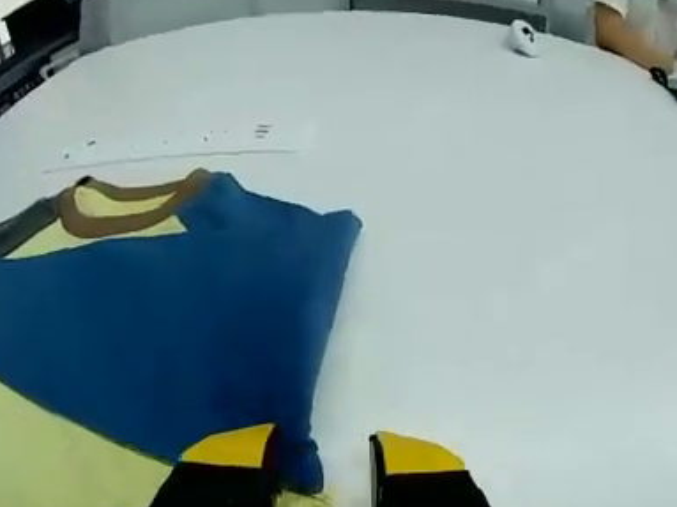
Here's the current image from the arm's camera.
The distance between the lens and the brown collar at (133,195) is twenty-five centimetres.
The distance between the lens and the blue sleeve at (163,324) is seventeen centimetres.
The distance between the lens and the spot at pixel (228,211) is twenty-two centimetres.
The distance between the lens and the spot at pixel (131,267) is nineteen centimetres.
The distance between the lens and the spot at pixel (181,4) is seventy-six centimetres.
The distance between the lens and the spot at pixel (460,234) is twenty-one centimetres.
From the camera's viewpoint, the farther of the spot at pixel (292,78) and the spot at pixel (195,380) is the spot at pixel (292,78).
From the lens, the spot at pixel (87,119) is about thirty-nine centimetres away.
